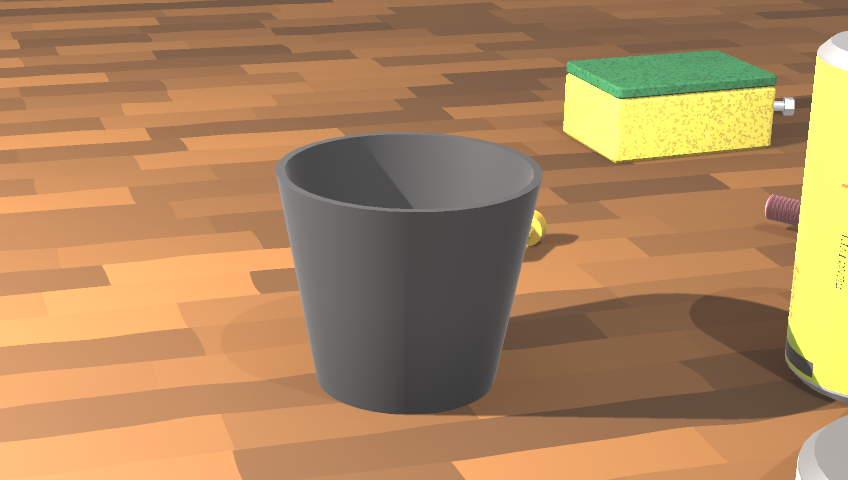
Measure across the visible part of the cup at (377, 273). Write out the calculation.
Real size ≈ 7.5 cm
Endpoints: (296, 273), (519, 273)
Size in the image = 519 − 296 = 223 px
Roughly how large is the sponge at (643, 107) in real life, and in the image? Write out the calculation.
Real size ≈ 11.2 cm
Endpoints: (564, 114), (774, 98)
Size in the image = √((774 − 564)² + (114 − 98)²) = 211 px
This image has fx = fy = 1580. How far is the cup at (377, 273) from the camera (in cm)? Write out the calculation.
Distance from the camera = focal length × real size / size in the image = 1580 × 7.5 / 223 = 53.1 cm
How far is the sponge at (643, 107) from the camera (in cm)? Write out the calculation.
Distance from the camera = focal length × real size / size in the image = 1580 × 11.2 / 211 = 83.9 cm
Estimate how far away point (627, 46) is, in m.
1.07
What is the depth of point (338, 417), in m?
0.53
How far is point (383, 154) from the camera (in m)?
0.58
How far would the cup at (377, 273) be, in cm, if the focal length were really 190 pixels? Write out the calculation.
Distance from the camera = focal length × real size / size in the image = 190 × 7.5 / 223 = 6.4 cm
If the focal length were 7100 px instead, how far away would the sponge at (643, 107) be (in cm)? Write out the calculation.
Distance from the camera = focal length × real size / size in the image = 7100 × 11.2 / 211 = 376.9 cm
